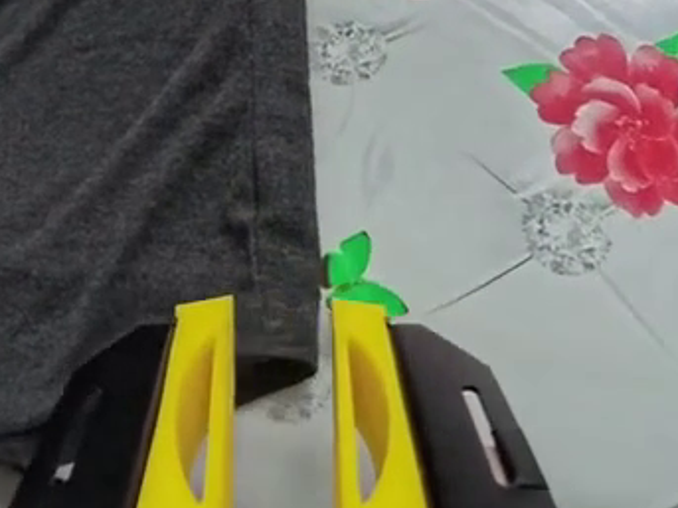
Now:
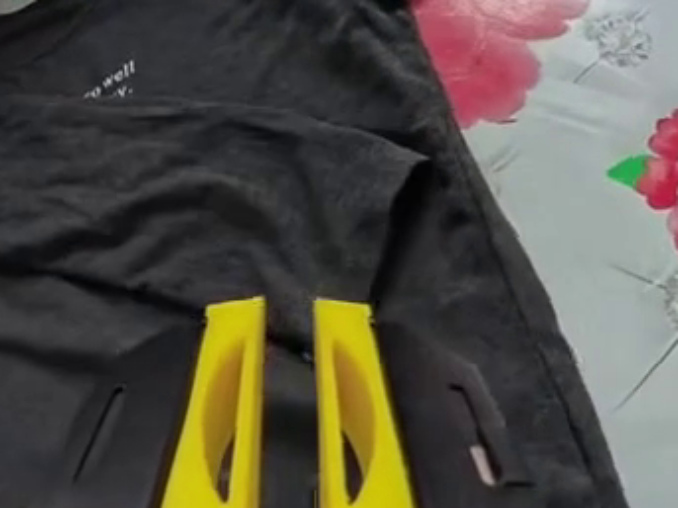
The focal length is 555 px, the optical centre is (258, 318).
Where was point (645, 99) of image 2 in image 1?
[574, 15]
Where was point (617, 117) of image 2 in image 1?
[536, 22]
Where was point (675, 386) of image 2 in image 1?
[506, 307]
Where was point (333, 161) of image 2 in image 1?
out of view
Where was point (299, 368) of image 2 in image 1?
[128, 190]
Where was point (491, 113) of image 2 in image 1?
out of view
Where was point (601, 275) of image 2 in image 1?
[461, 170]
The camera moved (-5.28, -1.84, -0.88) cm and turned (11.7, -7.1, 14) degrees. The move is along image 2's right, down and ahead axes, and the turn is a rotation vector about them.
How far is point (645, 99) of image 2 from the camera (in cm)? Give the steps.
Same point in image 1: (574, 15)
Lens distortion: too large to triangulate
Depth ≈ 20.9 cm
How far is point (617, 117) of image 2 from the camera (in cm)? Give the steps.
Same point in image 1: (536, 22)
Lens distortion: too large to triangulate
Depth ≈ 21.4 cm
